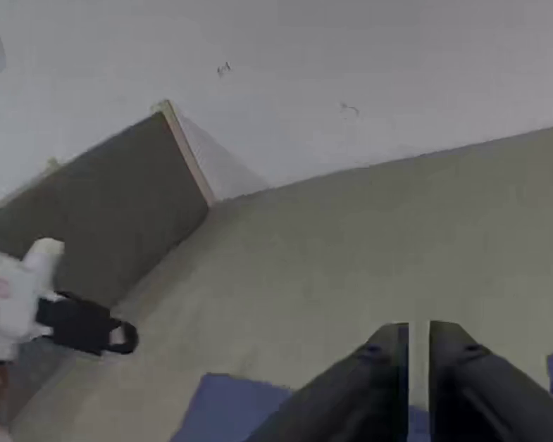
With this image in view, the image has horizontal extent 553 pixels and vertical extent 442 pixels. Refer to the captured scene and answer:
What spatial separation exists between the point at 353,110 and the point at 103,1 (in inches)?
38.01

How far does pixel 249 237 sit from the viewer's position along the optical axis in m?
0.986

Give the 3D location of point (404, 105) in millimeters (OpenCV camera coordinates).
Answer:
(310, -285, 924)

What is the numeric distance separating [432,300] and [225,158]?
921mm

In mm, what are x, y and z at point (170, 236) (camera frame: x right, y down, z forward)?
(-318, 49, 1198)

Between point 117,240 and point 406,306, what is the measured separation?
0.804m

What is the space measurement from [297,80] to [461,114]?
0.439 metres

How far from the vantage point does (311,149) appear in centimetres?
112.3

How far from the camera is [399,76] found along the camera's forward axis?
0.889 m

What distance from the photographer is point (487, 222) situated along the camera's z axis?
1.925 ft

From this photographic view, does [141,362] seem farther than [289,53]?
No

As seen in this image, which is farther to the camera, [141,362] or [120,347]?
[141,362]

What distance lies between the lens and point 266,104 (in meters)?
1.111

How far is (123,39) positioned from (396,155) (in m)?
0.984

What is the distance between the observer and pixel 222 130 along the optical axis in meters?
1.234

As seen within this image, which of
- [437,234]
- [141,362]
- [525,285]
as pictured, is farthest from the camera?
[141,362]

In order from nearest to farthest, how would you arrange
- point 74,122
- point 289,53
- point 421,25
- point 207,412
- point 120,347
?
point 120,347 → point 207,412 → point 421,25 → point 289,53 → point 74,122

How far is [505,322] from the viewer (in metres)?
0.408

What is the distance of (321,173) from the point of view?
1149mm

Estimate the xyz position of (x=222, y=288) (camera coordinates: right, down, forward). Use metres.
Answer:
(-0.112, 0.137, 0.819)

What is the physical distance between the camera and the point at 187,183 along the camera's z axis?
129.1 centimetres

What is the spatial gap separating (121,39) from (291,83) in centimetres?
66.4

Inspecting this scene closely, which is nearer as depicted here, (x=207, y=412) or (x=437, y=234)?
(x=207, y=412)
